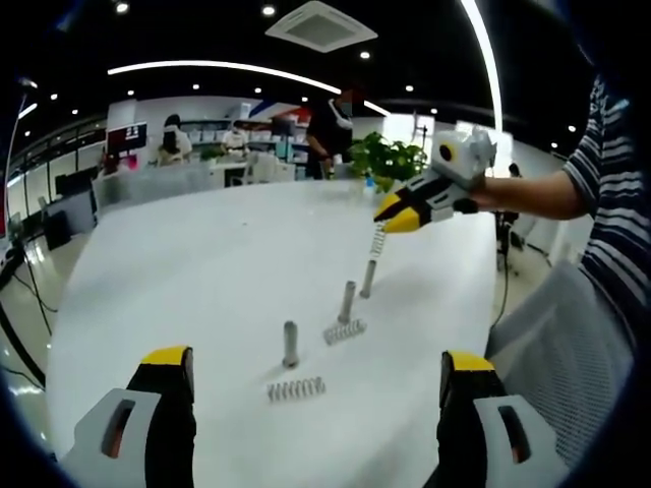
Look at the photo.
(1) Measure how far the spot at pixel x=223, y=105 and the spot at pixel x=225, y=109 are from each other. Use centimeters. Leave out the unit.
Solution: 12.8
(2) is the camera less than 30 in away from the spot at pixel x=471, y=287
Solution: Yes
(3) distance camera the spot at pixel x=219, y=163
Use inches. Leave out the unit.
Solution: 123.0
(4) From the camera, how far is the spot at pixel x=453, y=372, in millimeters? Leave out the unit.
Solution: 74
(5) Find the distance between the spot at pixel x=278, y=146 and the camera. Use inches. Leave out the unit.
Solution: 160.7
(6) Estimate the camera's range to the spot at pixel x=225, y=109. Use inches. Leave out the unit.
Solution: 153.9
